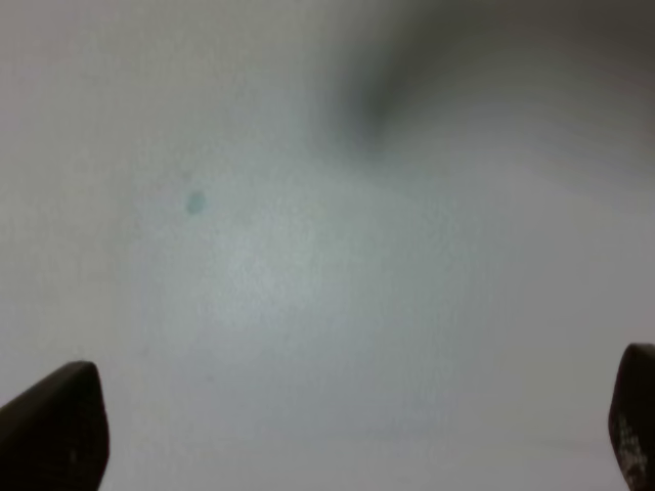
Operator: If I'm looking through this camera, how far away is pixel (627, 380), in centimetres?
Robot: Somewhere near 11.5 cm.
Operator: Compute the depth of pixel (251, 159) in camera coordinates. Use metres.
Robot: Depth: 0.217 m.
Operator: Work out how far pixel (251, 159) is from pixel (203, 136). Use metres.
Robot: Around 0.019 m.
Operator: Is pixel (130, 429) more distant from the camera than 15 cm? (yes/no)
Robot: yes
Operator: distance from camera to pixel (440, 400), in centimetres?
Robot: It's about 22.1 cm away.
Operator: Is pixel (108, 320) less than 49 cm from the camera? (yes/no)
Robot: yes
